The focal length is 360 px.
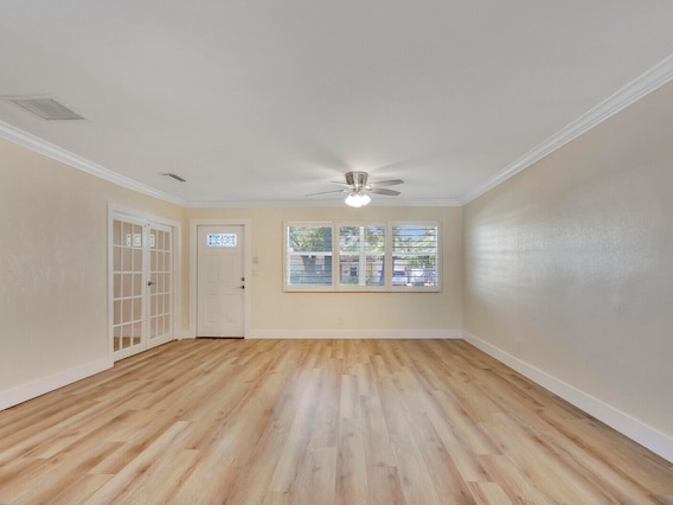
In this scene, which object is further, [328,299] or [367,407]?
[328,299]

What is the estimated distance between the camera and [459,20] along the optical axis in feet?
5.77

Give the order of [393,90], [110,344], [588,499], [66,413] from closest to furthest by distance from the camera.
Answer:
[588,499] → [393,90] → [66,413] → [110,344]

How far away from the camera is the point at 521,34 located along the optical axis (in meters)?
1.87

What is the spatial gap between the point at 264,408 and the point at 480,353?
3329 millimetres

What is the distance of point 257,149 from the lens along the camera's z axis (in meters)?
3.62

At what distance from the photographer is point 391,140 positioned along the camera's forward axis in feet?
11.0

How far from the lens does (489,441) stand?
2514mm

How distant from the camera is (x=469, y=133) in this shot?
3.23 meters

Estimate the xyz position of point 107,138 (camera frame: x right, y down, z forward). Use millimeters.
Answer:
(-2093, -1043, 3305)

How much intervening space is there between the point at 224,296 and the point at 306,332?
1.57 meters

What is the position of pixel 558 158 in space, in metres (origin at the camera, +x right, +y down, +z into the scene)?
(2.10, -0.89, 3.43)

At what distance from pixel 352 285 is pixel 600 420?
13.1ft

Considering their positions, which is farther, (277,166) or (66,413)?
(277,166)

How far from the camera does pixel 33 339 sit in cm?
340

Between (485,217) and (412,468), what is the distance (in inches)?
157

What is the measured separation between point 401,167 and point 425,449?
2968mm

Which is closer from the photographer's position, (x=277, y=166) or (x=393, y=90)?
(x=393, y=90)

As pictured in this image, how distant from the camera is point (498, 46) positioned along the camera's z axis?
6.45 feet

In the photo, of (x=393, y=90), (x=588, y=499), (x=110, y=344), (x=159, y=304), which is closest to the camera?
(x=588, y=499)

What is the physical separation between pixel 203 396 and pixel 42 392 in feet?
5.13

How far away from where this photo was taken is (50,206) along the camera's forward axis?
361 centimetres

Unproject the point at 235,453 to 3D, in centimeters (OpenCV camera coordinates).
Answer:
(-66, 131, 236)
